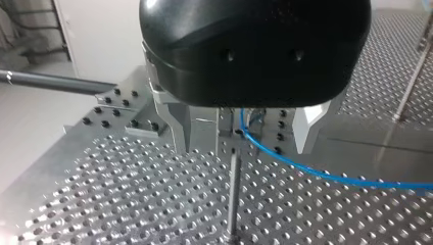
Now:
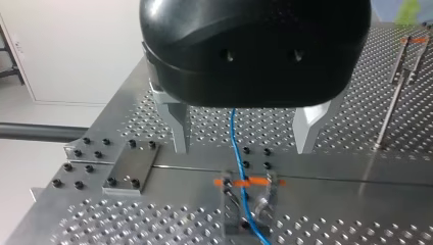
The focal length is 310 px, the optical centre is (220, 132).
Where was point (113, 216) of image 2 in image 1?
[132, 150]
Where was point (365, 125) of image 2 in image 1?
[387, 98]
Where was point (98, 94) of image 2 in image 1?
hidden
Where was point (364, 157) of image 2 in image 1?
[382, 126]
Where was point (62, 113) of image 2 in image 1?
hidden
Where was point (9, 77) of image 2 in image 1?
[59, 54]
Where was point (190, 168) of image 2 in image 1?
[206, 120]
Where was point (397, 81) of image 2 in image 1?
[423, 47]
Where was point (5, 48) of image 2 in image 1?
[57, 27]
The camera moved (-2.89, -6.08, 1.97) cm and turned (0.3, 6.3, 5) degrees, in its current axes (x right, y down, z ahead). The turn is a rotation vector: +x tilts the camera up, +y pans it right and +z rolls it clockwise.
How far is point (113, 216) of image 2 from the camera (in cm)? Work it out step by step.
Match in image 1: (132, 150)
Lens distortion: small
Corrected for the turn = (132, 150) rotated by (-0.3, -6.3, -5) degrees = (96, 162)
Parallax in y = 162 - 216 = -54 px
Pixels from centre = 162 - 132 = 30 px
Depth = (focal length * move down - pixels from centre * move ahead) / parallax = (310 * (-6.08) - 30 * 1.97) / (-54) = (-1884.8 - 59.1) / (-54) = -1943.9 / (-54) = 36.0 cm
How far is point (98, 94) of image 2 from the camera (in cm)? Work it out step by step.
Match in image 1: hidden, so can't triangulate
Depth by eye ≈ 179.6 cm
